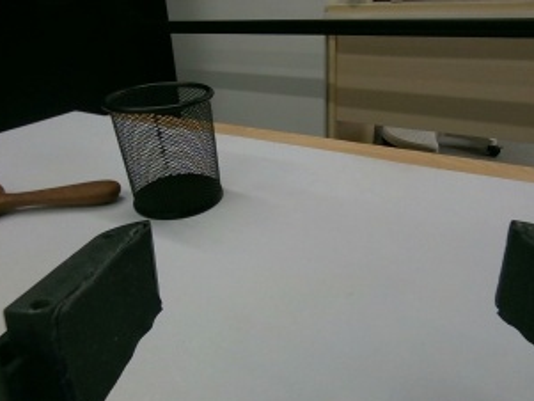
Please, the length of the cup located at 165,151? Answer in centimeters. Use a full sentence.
Based on the photo, the length of the cup located at 165,151 is estimated at 12.5 cm.
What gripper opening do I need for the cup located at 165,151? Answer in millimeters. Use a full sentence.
From the image, the width of the cup located at 165,151 is estimated at 76 mm.
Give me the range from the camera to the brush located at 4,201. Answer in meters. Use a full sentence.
Relative to the camera, the brush located at 4,201 sits at a depth of 0.343 m.
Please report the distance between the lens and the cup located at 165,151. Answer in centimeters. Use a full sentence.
From the lens, the cup located at 165,151 is about 30.4 cm away.
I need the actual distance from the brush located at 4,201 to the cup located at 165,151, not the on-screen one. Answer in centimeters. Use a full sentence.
The brush located at 4,201 and the cup located at 165,151 are 16.7 cm apart.
